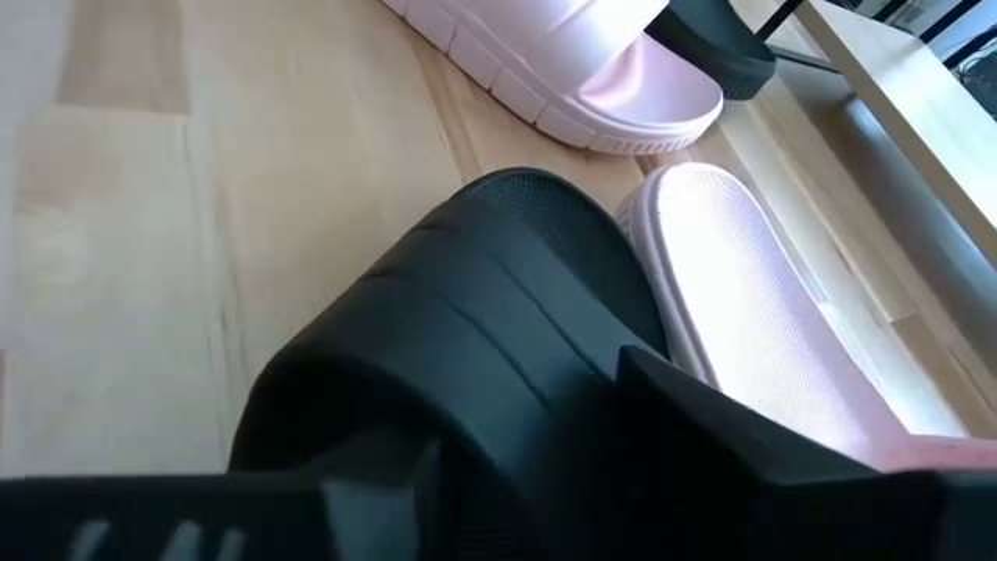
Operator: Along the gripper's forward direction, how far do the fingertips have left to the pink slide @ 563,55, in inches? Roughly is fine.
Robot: Around 5 in forward.
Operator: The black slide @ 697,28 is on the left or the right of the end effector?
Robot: Right, no doubt.
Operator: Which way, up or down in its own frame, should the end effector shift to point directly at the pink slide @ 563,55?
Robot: Shift up.
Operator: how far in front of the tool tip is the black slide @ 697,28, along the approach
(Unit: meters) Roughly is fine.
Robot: It's 0.22 m.
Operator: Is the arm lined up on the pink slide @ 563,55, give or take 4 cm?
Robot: nope
